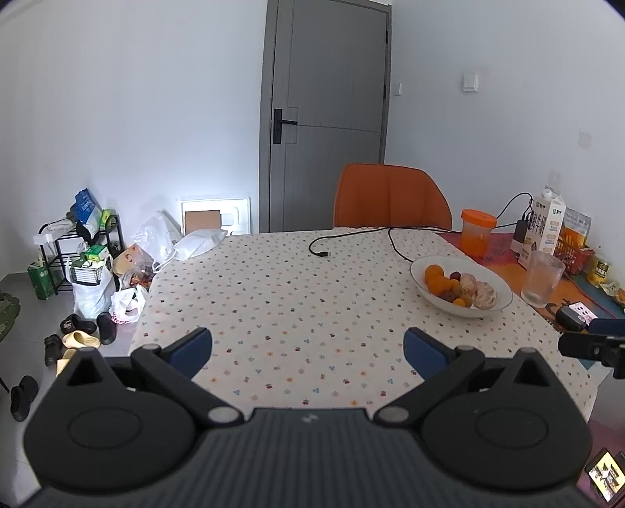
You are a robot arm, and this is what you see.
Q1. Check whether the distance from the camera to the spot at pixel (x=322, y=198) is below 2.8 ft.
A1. no

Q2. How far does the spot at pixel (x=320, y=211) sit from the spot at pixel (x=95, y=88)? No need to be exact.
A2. 6 ft

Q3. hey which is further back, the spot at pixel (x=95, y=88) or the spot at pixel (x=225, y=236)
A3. the spot at pixel (x=95, y=88)

